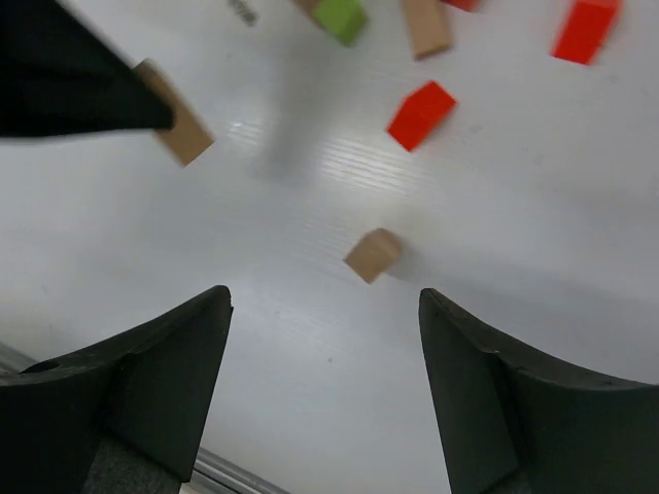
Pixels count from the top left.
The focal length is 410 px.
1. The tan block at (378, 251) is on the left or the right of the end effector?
right
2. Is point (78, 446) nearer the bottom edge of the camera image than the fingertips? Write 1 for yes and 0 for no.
1
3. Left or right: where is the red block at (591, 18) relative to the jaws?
right
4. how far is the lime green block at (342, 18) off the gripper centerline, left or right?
right by 0.7 cm
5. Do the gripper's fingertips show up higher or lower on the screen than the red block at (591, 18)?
lower
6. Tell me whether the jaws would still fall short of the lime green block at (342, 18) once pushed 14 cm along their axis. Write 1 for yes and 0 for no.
1
